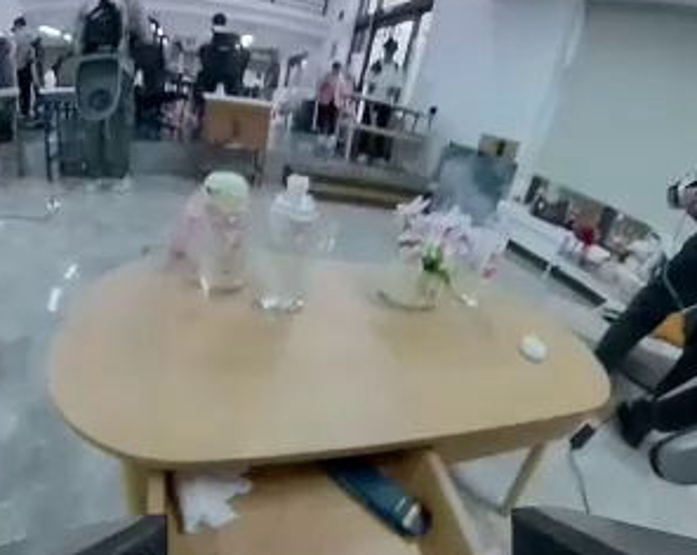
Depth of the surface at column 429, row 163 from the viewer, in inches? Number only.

169.5

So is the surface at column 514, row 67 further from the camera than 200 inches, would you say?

No

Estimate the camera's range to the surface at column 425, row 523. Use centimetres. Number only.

37.0

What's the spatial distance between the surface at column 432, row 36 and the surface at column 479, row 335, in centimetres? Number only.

488.4

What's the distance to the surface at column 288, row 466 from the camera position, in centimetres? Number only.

41.7

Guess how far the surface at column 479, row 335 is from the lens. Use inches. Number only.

25.7

